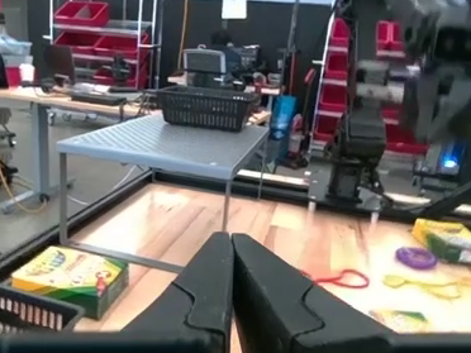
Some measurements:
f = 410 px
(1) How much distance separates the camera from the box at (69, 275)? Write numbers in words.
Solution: Forty-one centimetres.
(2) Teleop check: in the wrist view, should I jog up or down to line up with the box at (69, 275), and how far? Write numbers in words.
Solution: Seventeen centimetres down.
